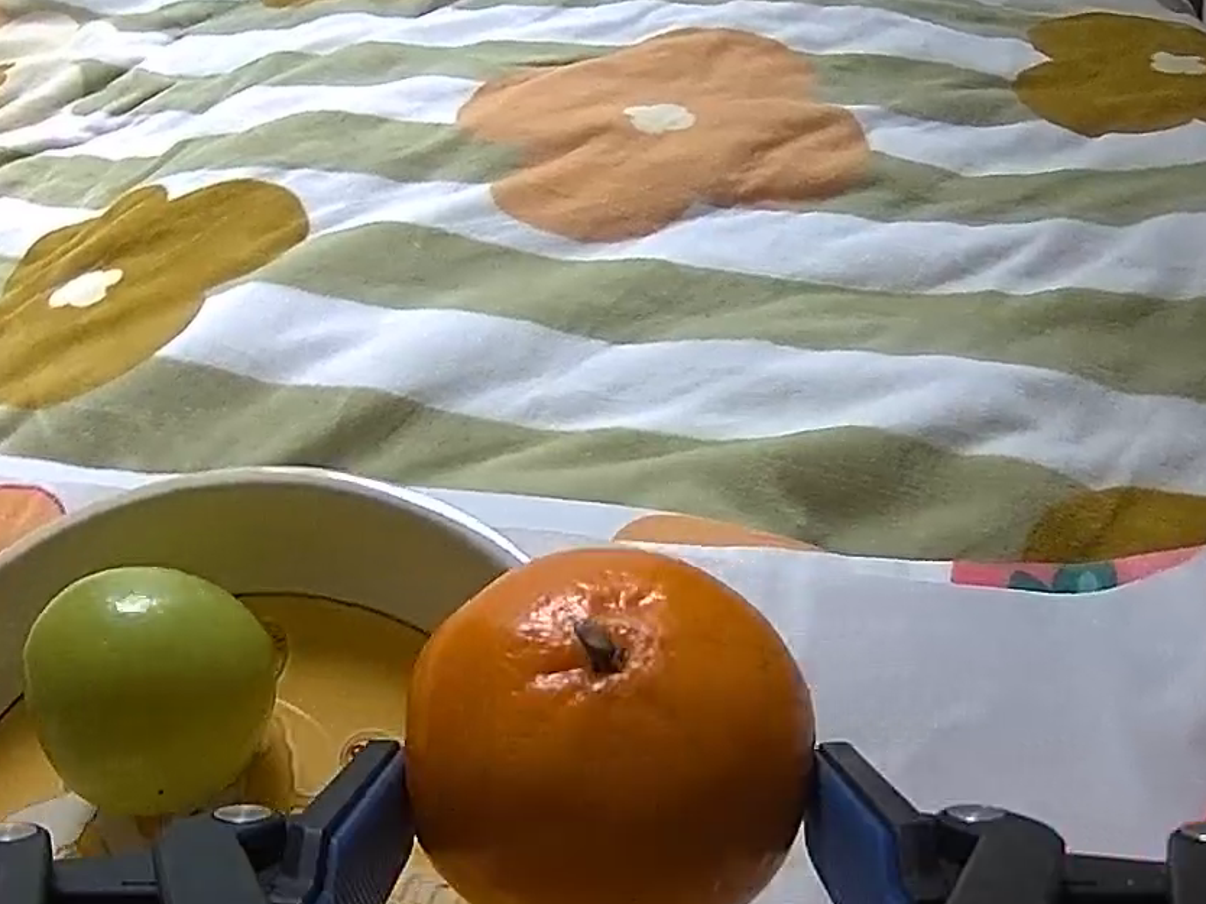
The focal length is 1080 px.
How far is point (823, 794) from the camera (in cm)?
12.5
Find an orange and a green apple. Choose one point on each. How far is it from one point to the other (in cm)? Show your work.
Orange: at (605, 718), depth ~ 12.0 cm
Green apple: at (148, 671), depth ~ 19.4 cm
Offset across the image ~ 8.8 cm
Depth offset = 19.4 - 12.0 = 7.4 cm
Straight-line distance = sqrt(offset across the image**2 + depth offset**2) = sqrt(8.8**2 + 7.4**2) = 11.5 cm
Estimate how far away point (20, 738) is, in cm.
23.9
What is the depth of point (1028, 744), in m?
0.22
